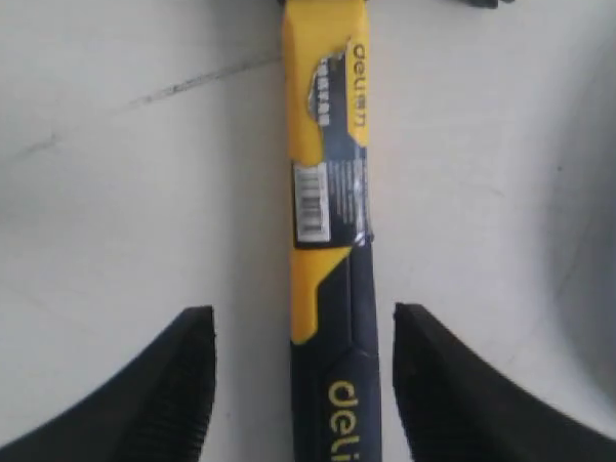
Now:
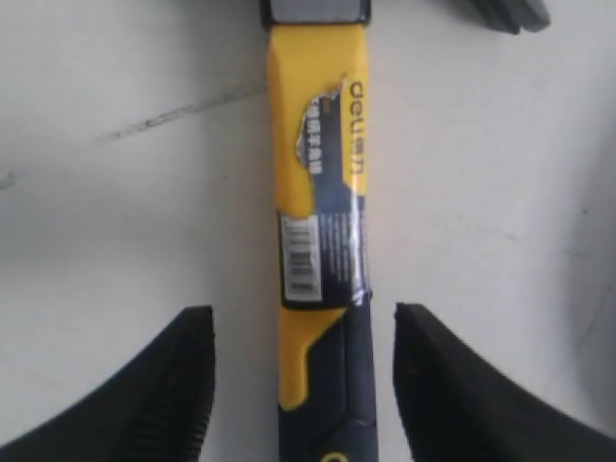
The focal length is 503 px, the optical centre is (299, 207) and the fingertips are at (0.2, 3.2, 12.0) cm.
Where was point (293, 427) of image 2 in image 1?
[304, 359]
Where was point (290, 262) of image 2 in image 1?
[302, 206]
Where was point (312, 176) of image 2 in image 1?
[321, 128]
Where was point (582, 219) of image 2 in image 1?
[558, 176]
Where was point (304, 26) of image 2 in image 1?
out of view
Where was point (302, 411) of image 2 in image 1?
[312, 344]
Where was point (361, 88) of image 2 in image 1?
[363, 50]
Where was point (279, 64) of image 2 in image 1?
[293, 28]
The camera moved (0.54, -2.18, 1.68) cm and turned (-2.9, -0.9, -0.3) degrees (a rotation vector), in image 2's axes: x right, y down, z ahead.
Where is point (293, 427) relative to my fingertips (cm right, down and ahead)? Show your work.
In image 1: (304, 359)
Lens distortion: small
With the camera's turn undone = (304, 359) rotated by (2.9, 0.9, 0.3) degrees = (311, 332)
Disparity in y = 332 - 427 = -95 px
Pixels from centre = 332 - 207 = 125 px
Depth = (focal length × move down - pixels from centre × move ahead) / disparity = (503 × (-2.18) - 125 × 1.68) / (-95) = (-1096.54 - 210) / (-95) = -1306.54 / (-95) = 13.8 cm
Right of the camera = (x - centre x) × depth / focal length = (293 - 299) × 13.8 / 503 = -0.2 cm
Down from the camera = (y - centre y) × depth / focal length = (427 - 207) × 13.8 / 503 = 6.0 cm
Offset = (right, down, depth) - fingertips = (-0.2, 6.0, 13.8) - (0.2, 3.2, 12.0) = (-0.4, 2.8, 1.8) cm
Between the fingers? no
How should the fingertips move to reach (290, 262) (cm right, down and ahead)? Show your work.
In image 1: (302, 206)
Lens distortion: small
With the camera's turn undone = (302, 206) rotated by (2.9, 0.9, 0.3) degrees = (310, 181)
Disparity in y = 181 - 262 = -81 px
Pixels from centre = 181 - 207 = -26 px
Depth = (focal length × move down - pixels from centre × move ahead) / disparity = (503 × (-2.18) - (-26) × 1.68) / (-81) = (-1096.54 - (-43.68)) / (-81) = -1052.86 / (-81) = 13.0 cm
Right of the camera = (x - centre x) × depth / focal length = (290 - 299) × 13.0 / 503 = -0.2 cm
Down from the camera = (y - centre y) × depth / focal length = (262 - 207) × 13.0 / 503 = 1.4 cm
Offset = (right, down, depth) - fingertips = (-0.2, 1.4, 13.0) - (0.2, 3.2, 12.0) = (-0.4, -1.8, 1.0) cm
Between the fingers? no
